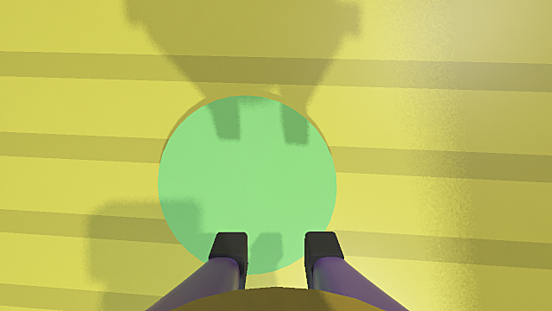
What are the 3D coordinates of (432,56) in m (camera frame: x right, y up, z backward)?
(0.070, 0.044, -0.149)

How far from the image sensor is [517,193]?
15.1 centimetres

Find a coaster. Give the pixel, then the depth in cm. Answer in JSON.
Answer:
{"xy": [247, 180], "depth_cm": 15.7}

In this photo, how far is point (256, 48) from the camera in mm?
155

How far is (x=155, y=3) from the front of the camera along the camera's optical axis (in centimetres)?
15.8

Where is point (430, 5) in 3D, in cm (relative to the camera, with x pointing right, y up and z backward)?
(6.8, 6.6, -14.8)

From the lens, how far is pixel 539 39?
5.72 inches

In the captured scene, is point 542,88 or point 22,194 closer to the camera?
point 542,88

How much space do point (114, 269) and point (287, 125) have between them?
114 millimetres

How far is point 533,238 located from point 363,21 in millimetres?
125

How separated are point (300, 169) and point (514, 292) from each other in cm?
11.4

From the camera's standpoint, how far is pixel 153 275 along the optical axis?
0.554 ft

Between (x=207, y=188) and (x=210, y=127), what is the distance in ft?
0.10

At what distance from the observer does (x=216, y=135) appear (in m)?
0.16

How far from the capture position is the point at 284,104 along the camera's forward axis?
0.16 m

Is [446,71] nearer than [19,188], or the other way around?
[446,71]

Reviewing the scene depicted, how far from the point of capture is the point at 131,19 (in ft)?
0.52
